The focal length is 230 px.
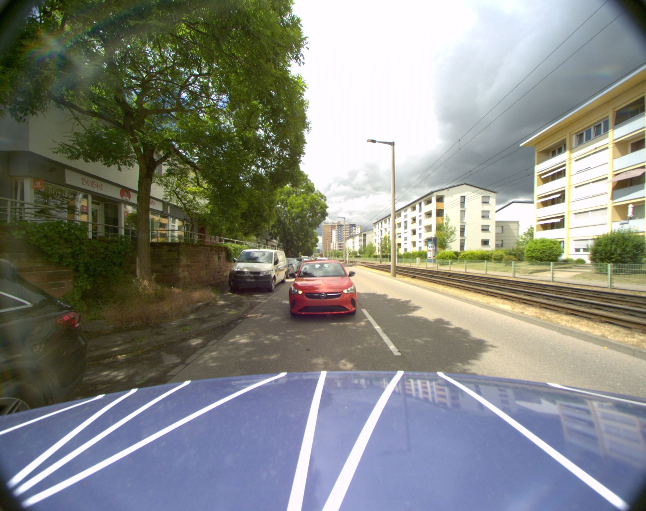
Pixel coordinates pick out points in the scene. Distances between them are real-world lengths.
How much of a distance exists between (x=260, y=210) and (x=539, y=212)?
33.5 metres

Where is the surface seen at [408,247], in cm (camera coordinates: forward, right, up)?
(5474, 2037, 259)

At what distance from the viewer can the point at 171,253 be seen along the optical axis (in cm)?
769

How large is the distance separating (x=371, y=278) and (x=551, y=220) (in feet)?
79.4

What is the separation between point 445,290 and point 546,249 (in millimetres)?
18728

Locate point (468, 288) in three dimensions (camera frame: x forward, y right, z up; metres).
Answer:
(10.66, 6.77, -1.44)

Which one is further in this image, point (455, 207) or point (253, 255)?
point (455, 207)

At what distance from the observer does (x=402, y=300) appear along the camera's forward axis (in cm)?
770

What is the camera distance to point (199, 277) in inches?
355

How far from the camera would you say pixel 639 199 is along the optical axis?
17373 mm

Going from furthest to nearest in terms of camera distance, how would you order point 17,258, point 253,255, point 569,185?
point 569,185, point 253,255, point 17,258

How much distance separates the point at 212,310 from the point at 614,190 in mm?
31071

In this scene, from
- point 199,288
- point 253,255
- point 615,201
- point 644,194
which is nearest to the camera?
point 199,288

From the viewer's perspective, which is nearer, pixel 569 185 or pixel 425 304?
pixel 425 304

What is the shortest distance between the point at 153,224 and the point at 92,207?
346 cm

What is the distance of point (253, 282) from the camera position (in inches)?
366

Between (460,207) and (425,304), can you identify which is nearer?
(425,304)

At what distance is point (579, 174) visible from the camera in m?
22.0

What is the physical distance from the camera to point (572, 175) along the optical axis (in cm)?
2271

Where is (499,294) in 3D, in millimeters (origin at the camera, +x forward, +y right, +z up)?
(8717, 6741, -1413)

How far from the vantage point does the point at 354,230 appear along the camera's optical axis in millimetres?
46938

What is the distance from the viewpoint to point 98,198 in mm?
9002

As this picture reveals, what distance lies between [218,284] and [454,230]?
120ft
